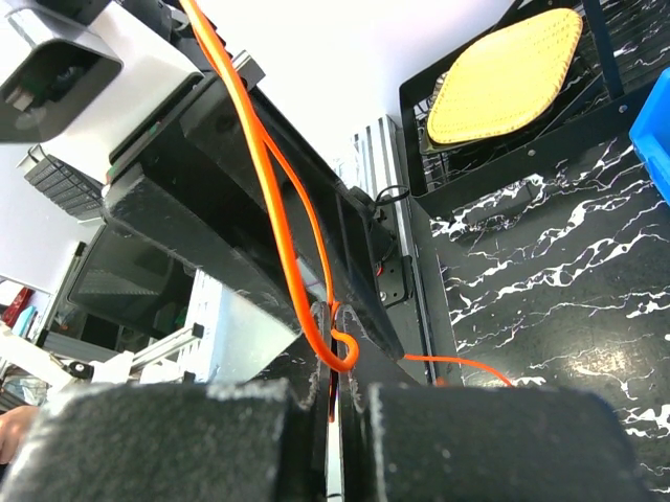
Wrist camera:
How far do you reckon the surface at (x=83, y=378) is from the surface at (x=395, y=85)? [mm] Roughly 976 mm
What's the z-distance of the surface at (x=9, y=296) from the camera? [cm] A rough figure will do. Roughly 216 cm
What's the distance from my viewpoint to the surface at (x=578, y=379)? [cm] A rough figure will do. Roughly 39 cm
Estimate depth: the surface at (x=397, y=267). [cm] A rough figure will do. Roughly 59 cm
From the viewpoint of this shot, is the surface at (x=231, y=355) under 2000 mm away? Yes
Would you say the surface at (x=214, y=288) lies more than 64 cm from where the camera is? Yes
